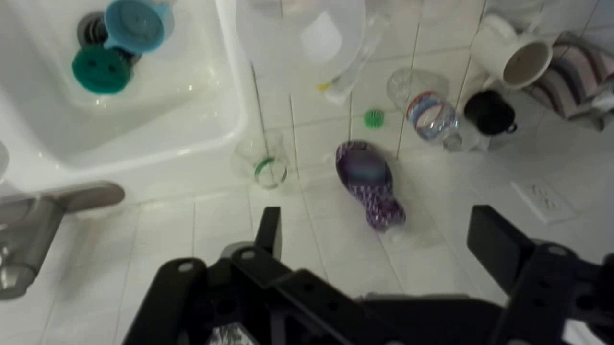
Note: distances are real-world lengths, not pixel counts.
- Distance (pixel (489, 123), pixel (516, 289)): 683 mm
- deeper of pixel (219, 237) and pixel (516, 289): pixel (219, 237)
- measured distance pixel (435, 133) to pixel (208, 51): 456 mm
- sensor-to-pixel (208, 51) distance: 687 mm
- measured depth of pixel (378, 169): 665 mm
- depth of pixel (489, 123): 691 mm
